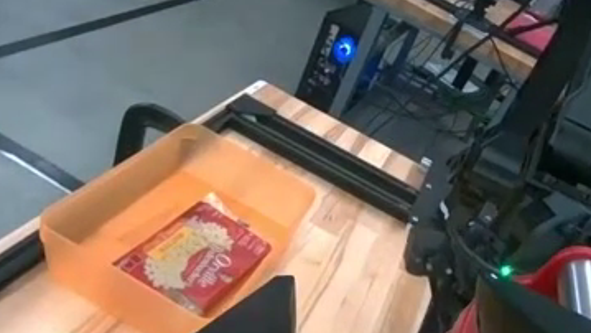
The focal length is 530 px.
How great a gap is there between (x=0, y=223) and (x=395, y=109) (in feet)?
6.757

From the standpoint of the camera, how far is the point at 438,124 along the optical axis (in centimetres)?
307.6

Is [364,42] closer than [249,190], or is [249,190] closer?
[249,190]

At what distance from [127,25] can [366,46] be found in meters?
1.553

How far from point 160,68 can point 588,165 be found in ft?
8.513

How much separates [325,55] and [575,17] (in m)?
2.337

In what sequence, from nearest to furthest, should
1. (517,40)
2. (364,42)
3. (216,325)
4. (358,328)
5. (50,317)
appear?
(216,325), (50,317), (358,328), (517,40), (364,42)

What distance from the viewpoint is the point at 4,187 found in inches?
71.71

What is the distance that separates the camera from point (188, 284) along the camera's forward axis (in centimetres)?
53.9

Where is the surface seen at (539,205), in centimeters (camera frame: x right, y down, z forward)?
(19.9, 3.1, 41.8)

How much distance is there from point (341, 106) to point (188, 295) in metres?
1.905

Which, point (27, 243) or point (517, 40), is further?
point (517, 40)

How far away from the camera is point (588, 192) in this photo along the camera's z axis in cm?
43.2

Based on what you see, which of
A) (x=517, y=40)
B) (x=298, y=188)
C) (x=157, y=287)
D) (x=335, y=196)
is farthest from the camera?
(x=517, y=40)

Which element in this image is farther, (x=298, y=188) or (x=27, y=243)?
(x=298, y=188)

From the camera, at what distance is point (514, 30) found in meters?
1.975

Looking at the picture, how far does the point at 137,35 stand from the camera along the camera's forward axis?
302.8cm

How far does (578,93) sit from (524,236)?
14.6cm

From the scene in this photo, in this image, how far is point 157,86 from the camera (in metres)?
2.661

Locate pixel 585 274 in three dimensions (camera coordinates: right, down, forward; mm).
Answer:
(139, 52, 241)

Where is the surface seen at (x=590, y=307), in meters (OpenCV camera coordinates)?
(0.131, 0.062, 0.221)

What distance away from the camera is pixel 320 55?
2887 millimetres

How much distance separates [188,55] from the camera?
9.944 ft
